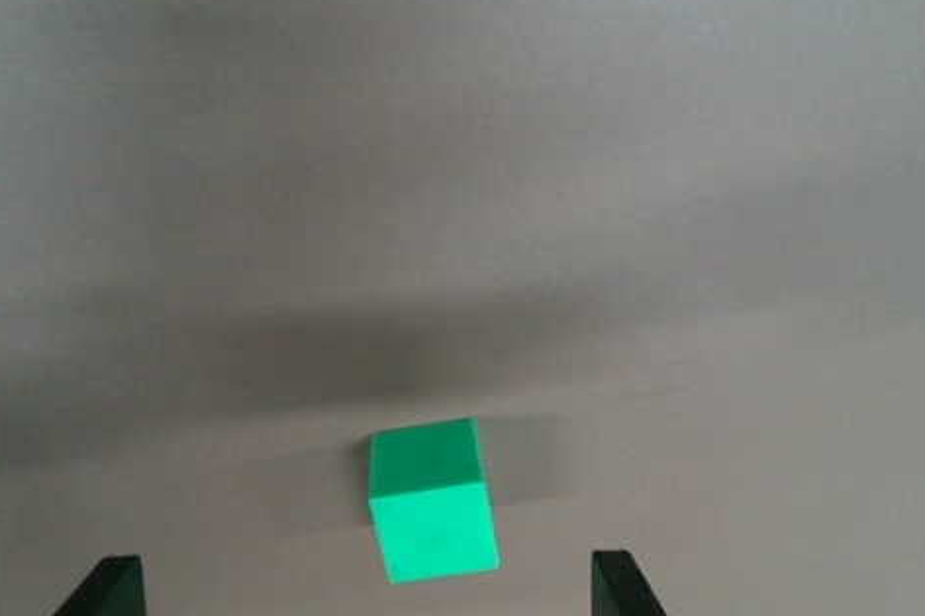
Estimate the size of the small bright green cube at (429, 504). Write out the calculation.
Real size ≈ 4.8 cm
Endpoints: (417, 427), (441, 576)
Apparent size = √((441 - 417)² + (576 - 427)²) = 151 px
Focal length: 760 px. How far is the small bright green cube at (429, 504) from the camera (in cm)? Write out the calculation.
Distance = focal length × real size / apparent size = 760 × 4.8 / 151 = 24.2 cm
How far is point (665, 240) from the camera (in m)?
0.23
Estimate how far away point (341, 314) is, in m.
0.24
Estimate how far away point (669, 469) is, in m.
0.27
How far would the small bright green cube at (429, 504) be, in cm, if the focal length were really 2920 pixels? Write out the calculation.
Distance = focal length × real size / apparent size = 2920 × 4.8 / 151 = 92.8 cm
